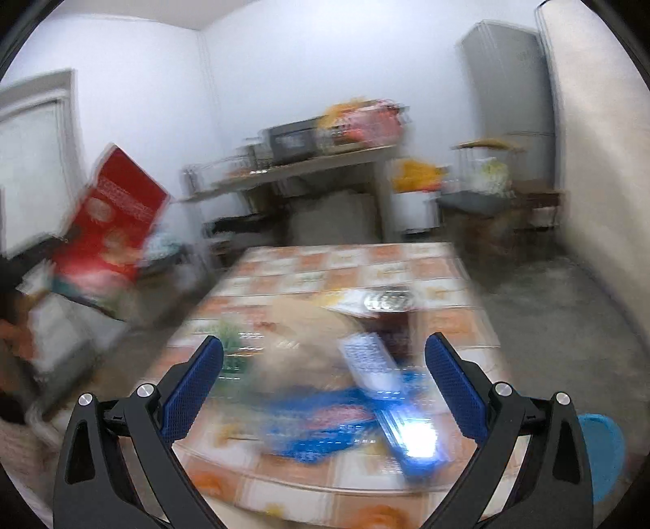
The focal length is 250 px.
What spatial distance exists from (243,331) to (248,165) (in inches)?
43.42

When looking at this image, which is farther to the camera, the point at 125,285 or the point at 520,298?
the point at 520,298

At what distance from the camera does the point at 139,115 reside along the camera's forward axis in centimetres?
130.1

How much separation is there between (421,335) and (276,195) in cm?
203.5

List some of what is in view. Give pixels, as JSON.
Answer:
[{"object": "table", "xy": [366, 497]}]

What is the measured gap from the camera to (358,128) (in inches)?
39.26

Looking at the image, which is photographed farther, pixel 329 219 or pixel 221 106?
pixel 221 106

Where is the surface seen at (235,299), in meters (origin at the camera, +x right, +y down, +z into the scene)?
(-0.212, 0.074, 0.587)

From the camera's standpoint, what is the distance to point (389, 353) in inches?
12.20

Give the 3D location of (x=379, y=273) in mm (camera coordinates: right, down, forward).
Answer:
(128, 9, 543)

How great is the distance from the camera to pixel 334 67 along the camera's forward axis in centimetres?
172.3

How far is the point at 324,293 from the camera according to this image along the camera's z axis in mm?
525

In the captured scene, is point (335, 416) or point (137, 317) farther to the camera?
point (137, 317)

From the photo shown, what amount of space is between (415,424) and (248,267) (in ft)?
2.127

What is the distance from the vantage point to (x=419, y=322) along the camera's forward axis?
376mm

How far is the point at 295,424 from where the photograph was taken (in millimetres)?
262

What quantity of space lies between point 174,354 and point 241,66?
2.731 metres

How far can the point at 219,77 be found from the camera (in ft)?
6.421
